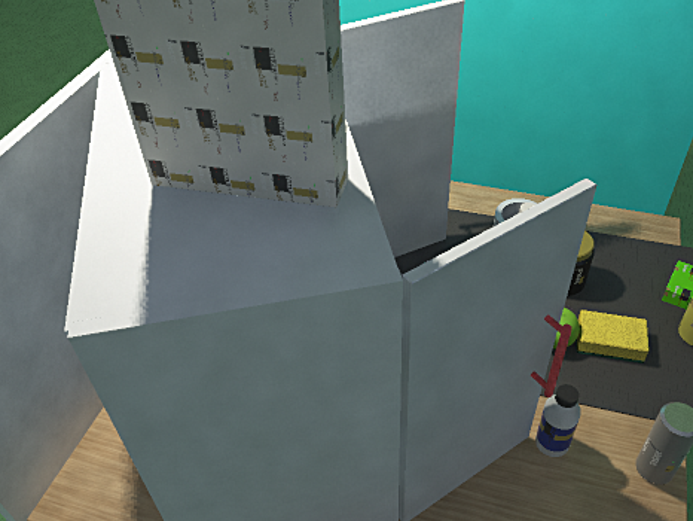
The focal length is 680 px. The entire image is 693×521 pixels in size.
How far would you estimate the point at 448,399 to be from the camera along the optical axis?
2.508ft

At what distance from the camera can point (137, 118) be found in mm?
647

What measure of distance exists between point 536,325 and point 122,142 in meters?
0.514

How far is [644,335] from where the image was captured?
1.087m

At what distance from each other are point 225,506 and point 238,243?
0.348 m

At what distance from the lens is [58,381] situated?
963 mm

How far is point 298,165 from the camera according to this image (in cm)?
64.0

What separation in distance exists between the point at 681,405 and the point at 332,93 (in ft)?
2.082

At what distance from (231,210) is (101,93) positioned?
0.982 feet

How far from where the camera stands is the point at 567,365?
109.3 centimetres

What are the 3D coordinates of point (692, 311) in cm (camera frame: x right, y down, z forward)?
(55.8, 8.3, 107.6)

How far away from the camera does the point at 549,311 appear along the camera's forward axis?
2.573 feet

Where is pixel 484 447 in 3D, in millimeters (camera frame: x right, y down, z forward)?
(189, 256, 918)

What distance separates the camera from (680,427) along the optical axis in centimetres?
85.4

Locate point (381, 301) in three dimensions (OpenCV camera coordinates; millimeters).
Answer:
(31, 36, 601)

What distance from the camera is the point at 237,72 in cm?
58.5

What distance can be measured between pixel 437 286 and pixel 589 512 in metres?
0.509
